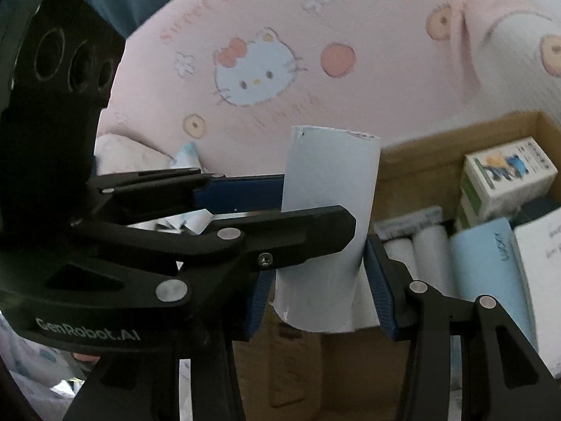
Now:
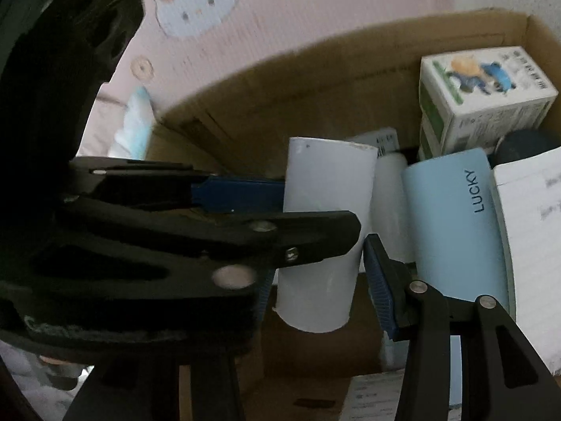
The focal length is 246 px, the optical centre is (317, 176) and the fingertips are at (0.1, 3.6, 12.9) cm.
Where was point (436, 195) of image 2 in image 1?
[476, 252]
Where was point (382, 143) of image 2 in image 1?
[430, 218]
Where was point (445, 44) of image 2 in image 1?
[481, 143]
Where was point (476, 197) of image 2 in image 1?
[502, 251]
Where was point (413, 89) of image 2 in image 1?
[456, 177]
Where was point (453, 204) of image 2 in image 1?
[486, 259]
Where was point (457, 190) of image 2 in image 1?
[489, 248]
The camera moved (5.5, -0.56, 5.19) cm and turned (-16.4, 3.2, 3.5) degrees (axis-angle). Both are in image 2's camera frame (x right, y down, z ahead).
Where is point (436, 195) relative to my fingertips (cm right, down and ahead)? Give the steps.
In image 1: (476, 252)
Lens distortion: too large to triangulate
Estimated depth ≈ 13.2 cm
Right of the camera ≈ 7.0 cm
Down from the camera ≈ 1.2 cm
Offset = (right, down, depth) - fingertips = (7.0, 1.2, 13.2) - (0.1, 3.6, 12.9) = (6.9, -2.4, 0.3) cm
Between the fingers? no
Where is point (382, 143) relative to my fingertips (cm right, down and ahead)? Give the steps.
In image 1: (430, 218)
Lens distortion: too large to triangulate
Estimated depth ≈ 22.2 cm
Right of the camera ≈ 6.1 cm
Down from the camera ≈ -3.0 cm
Offset = (right, down, depth) - fingertips = (6.1, -3.0, 22.2) - (0.1, 3.6, 12.9) = (6.0, -6.6, 9.3) cm
Between the fingers? no
